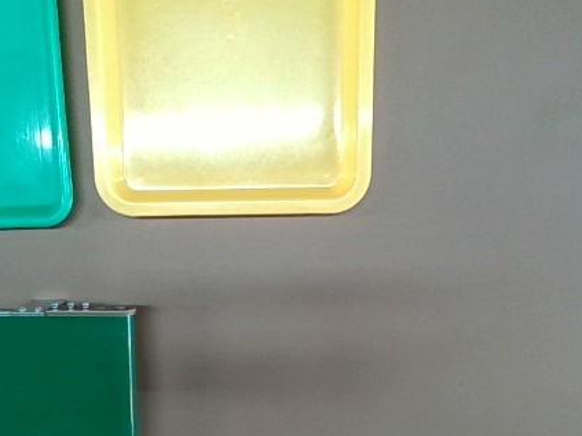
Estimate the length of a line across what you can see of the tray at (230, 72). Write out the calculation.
Physical size ≈ 26.4 cm
Edge pixels: (90, 90), (372, 90)
Size in the image = 372 − 90 = 282 px
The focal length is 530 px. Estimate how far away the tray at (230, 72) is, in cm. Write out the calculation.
Depth = focal length × physical size ÷ size in the image = 530 × 26.4 ÷ 282 = 49.6 cm
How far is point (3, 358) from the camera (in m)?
0.50
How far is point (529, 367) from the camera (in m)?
0.57
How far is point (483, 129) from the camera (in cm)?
52.2
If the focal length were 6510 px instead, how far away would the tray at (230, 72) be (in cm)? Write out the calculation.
Depth = focal length × physical size ÷ size in the image = 6510 × 26.4 ÷ 282 = 609.4 cm
